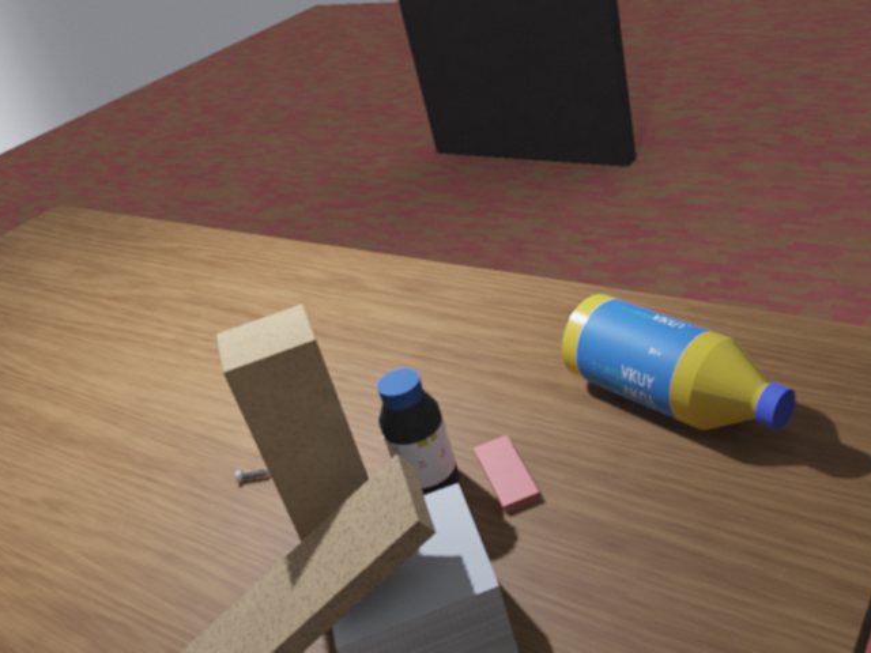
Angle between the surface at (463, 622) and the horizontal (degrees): 90
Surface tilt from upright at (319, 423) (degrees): 0
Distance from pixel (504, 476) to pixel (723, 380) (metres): 0.17
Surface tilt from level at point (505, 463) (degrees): 0
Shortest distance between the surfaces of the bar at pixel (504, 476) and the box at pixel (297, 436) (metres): 0.08
